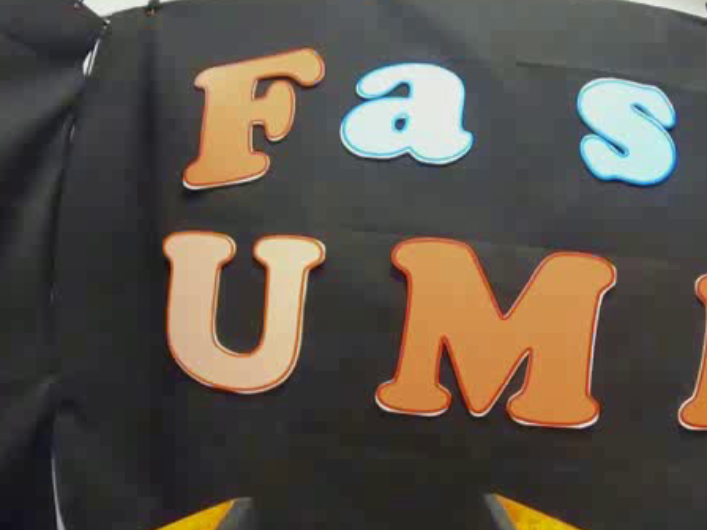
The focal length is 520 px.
Given the surface at [56, 212] and the surface at [420, 483], return the one closer to the camera. The surface at [420, 483].
How far from the camera would you say the surface at [22, 221] is (centimetres)? A rough figure will do. Approx. 87 centimeters.
How far away from the viewer does the surface at [302, 407] sit (centimetres)? A rough figure will do. Approx. 79 centimeters.
